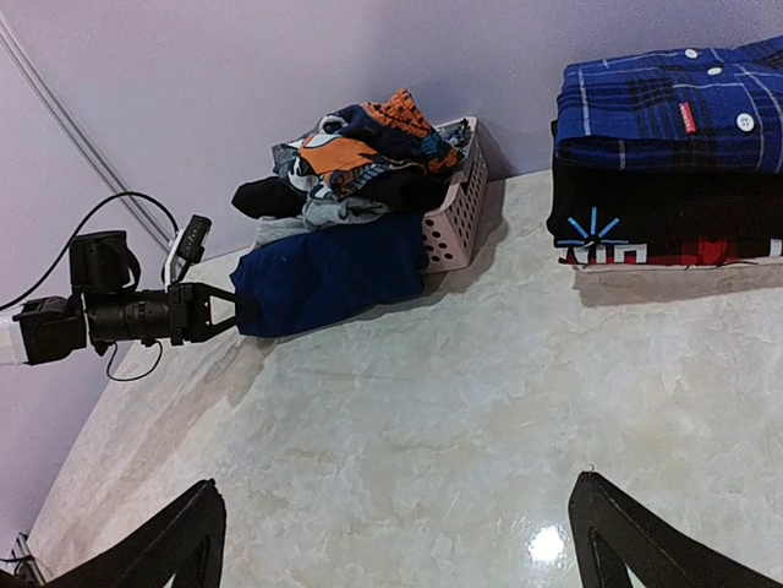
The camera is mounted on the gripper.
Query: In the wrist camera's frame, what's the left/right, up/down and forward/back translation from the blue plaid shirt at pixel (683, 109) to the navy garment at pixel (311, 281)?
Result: left 11.3 inches, down 4.4 inches, forward 9.3 inches
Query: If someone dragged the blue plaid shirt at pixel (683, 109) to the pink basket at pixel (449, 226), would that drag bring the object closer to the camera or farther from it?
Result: farther
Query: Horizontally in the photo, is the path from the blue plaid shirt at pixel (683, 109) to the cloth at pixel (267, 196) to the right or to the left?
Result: left
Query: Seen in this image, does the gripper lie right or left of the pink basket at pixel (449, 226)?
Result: left
